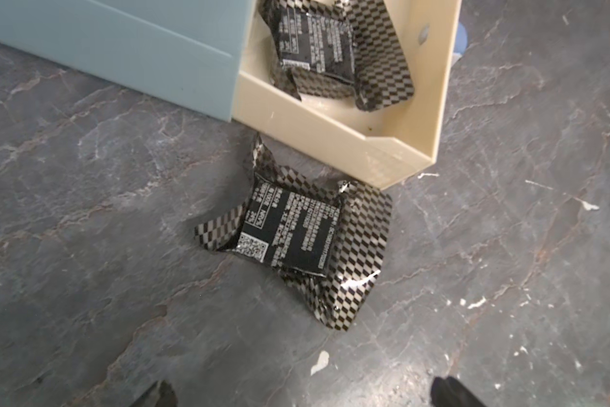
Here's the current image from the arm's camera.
**Would the gripper have to move left or right to meet the black checkered cookie packet at 334,294? Return JSON.**
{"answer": "right"}

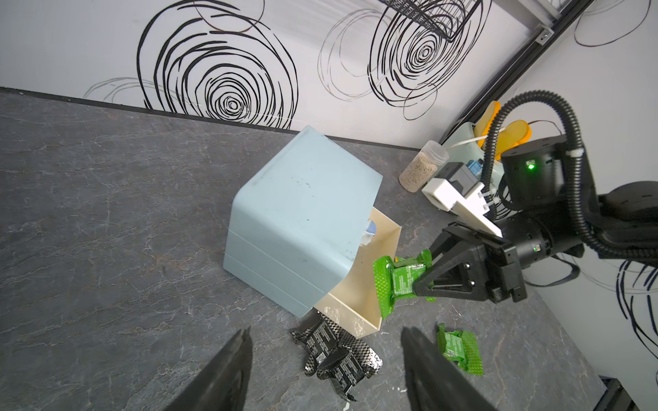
**Would the gripper have to move left or right to meet the green packet at 458,343? Return JSON.**
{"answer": "right"}

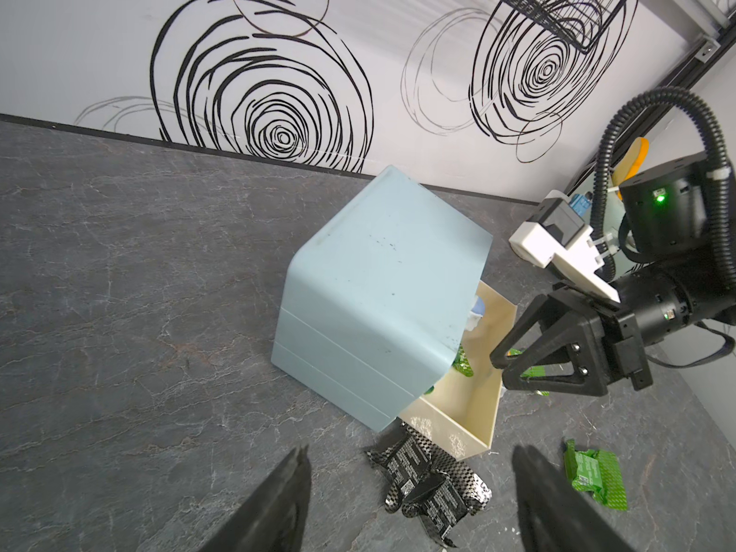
**Would the gripper have to move left or right to meet the green packet at 590,467? Return JSON.**
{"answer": "right"}

